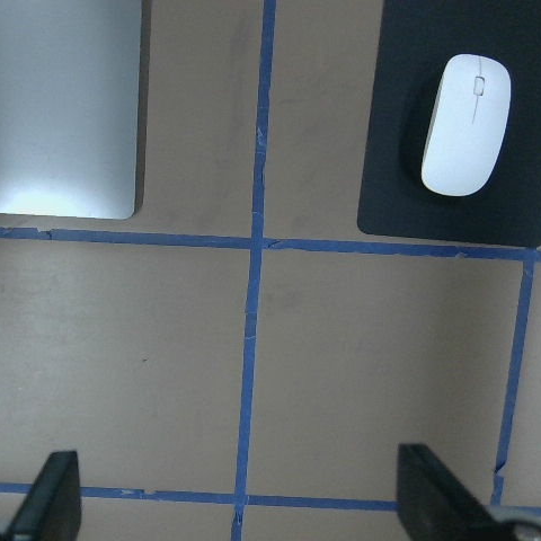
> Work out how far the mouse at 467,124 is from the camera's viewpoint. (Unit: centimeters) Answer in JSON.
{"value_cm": 41.5}
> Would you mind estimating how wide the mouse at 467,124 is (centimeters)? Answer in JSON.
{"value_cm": 6.1}
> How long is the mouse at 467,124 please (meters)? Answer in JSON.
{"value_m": 0.111}
